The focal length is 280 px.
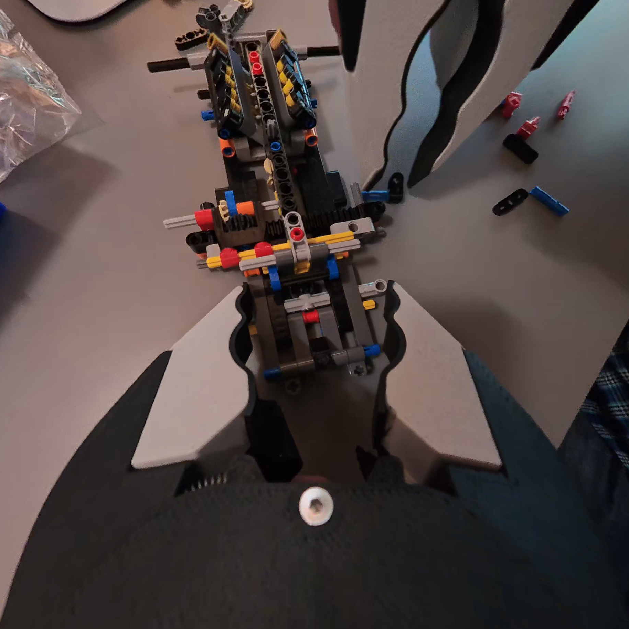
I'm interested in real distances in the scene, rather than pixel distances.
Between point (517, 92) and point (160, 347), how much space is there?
281 mm

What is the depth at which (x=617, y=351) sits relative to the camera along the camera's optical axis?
204 mm

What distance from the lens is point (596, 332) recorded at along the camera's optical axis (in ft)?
0.497

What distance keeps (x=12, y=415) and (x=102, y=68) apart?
0.713 feet

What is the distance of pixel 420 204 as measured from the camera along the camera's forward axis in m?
0.168

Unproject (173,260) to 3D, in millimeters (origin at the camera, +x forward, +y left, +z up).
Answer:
(157, 79, 30)

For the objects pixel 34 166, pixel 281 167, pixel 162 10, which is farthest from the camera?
pixel 162 10

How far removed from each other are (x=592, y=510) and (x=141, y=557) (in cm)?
31.0

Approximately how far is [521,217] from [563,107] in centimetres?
8.8

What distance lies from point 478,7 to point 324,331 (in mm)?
139

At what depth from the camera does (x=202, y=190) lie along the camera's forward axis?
6.57 inches

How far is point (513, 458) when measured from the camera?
0.196 feet

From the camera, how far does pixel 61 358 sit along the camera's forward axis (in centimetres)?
14.3

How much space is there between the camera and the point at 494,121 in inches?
7.18

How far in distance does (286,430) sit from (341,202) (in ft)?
0.410

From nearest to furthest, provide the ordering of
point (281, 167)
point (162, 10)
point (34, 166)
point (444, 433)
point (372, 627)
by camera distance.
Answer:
point (372, 627)
point (444, 433)
point (281, 167)
point (34, 166)
point (162, 10)

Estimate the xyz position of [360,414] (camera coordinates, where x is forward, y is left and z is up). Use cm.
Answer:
(14.0, -2.4, -5.0)

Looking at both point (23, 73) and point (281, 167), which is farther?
point (23, 73)

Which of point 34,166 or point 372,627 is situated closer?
point 372,627

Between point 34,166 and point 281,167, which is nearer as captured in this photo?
point 281,167

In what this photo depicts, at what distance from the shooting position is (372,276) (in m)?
0.157

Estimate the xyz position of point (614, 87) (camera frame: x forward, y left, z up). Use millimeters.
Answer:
(191, -211, 159)

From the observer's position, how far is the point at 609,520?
205 mm
